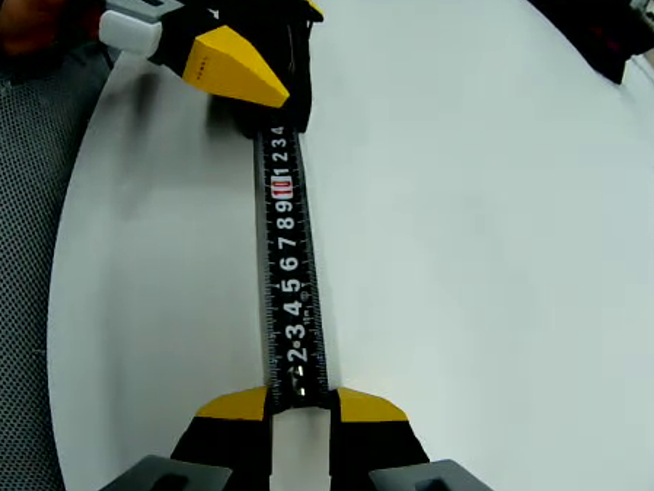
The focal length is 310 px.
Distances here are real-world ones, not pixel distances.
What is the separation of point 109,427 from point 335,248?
157 mm

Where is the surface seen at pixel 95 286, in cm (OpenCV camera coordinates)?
(-13.1, 2.5, 13.9)

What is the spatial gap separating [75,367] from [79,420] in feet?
0.105

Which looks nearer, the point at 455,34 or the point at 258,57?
the point at 258,57

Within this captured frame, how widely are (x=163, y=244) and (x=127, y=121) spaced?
11.4 cm

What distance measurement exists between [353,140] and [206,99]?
107 mm

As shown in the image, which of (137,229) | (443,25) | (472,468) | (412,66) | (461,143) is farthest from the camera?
(443,25)

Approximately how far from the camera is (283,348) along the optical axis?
0.376 ft

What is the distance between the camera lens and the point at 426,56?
0.671 feet

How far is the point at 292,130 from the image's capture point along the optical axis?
0.162m

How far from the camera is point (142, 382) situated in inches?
4.87

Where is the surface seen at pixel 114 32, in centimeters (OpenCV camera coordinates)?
(-9.5, -9.8, 9.0)

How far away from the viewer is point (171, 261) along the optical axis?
5.74 inches

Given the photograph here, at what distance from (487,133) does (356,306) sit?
146mm

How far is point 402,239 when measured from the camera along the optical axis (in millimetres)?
153

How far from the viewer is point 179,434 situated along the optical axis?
0.382 feet

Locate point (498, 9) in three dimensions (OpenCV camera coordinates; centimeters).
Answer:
(22.7, -29.1, 25.8)

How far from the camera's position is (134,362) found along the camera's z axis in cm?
12.7

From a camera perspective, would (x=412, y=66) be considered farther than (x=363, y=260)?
Yes

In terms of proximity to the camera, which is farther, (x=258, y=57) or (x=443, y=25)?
(x=443, y=25)

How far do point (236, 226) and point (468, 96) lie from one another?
185 mm

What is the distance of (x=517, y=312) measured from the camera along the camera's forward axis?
142mm

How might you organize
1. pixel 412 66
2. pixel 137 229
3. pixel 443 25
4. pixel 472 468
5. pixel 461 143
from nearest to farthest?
pixel 472 468, pixel 137 229, pixel 461 143, pixel 412 66, pixel 443 25
